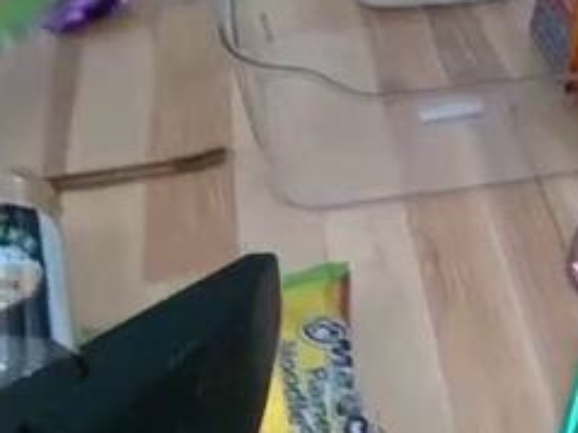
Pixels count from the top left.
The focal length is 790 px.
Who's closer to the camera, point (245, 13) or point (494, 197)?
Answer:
I'd say point (494, 197).
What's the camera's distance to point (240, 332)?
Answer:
It's roughly 9.3 centimetres from the lens.
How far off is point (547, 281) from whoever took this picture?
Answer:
About 37.7 centimetres.
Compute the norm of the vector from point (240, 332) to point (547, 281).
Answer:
Looks like 31.4 centimetres.
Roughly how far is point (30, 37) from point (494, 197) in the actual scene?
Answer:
Just about 31.7 centimetres.
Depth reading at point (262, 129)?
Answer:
Estimated at 38.6 centimetres.
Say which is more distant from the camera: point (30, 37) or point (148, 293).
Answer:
Probably point (30, 37).
